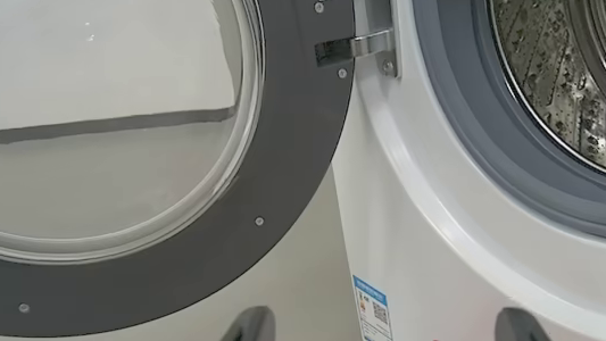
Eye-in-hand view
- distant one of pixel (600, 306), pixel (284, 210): pixel (284, 210)
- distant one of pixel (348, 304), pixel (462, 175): pixel (348, 304)
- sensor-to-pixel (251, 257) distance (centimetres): 53.6
